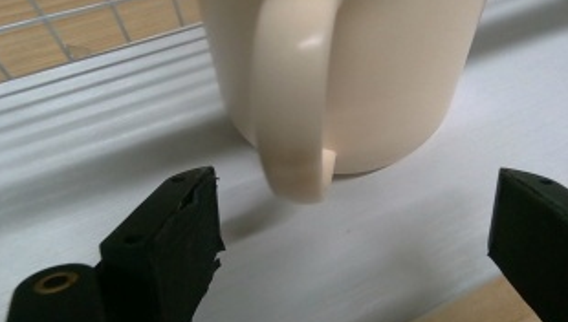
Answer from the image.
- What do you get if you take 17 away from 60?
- 43
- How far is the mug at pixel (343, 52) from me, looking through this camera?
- 9.2 centimetres
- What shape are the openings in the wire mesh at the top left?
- Roughly rectangular
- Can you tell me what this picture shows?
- A cream-coloured mug stands on a pale surface, with its handle pointing toward the camera between two black gripper fingers.
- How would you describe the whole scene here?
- A pale cream mug sits on a whitish surface with its handle facing the camera, and its top is out of view. Black gripper fingers reach in from the lower left and right. Part of a wire grid over a wood-toned surface shows in the top left corner.
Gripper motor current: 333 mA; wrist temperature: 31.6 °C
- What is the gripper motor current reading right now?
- The gripper motor current is 333 mA.
